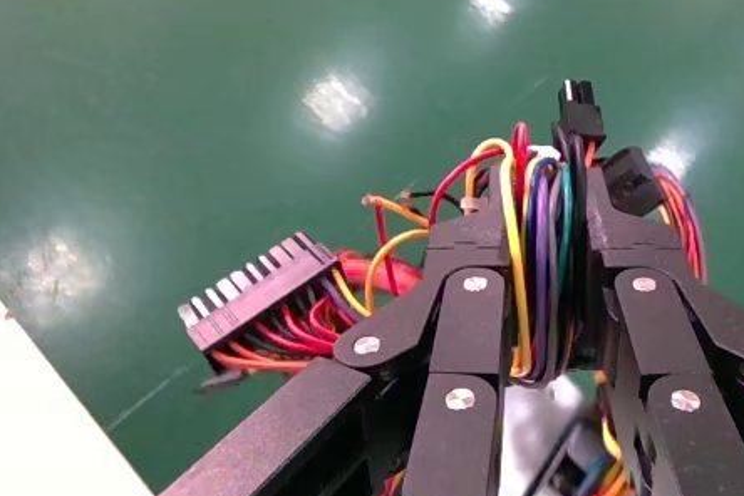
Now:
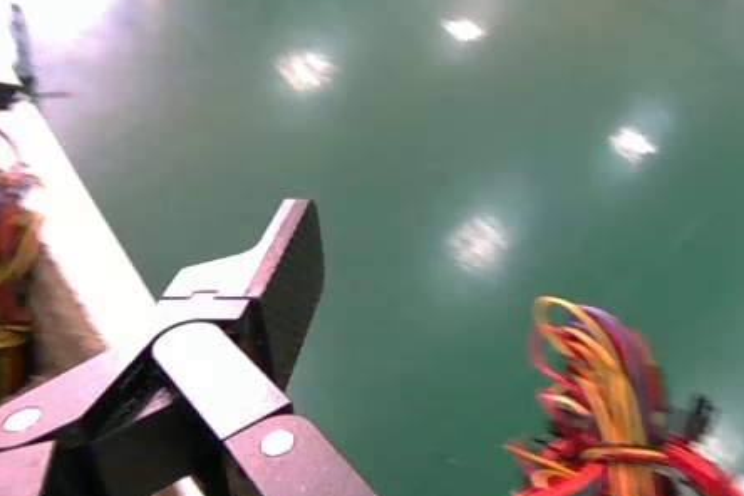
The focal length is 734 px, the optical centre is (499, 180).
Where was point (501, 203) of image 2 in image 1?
[350, 59]
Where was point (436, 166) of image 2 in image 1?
[280, 18]
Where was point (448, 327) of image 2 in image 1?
[292, 185]
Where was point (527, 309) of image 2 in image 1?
[374, 166]
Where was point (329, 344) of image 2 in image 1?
[163, 202]
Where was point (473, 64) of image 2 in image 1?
out of view
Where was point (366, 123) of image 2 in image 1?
out of view
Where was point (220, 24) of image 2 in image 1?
out of view
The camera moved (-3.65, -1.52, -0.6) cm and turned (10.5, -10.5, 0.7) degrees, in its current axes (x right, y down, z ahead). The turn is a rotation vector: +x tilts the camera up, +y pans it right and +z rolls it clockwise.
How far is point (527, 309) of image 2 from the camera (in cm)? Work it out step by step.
In image 1: (374, 166)
Lens distortion: small
With the camera's turn undone = (374, 166) rotated by (-10.5, 10.5, -0.7) degrees = (510, 302)
Shift in x = 510 - 527 = -17 px
Pixels from centre = 510 - 499 = 11 px
Depth = (focal length * move right - pixels from centre * move ahead) / shift = (734 * (-3.65) - 11 * (-0.6)) / (-17) = (-2679.1 - (-6.6)) / (-17) = -2672.5 / (-17) = 157.2 cm
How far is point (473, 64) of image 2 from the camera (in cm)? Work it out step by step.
In image 1: out of view, so can't triangulate
Estimated depth ≈ 221.5 cm
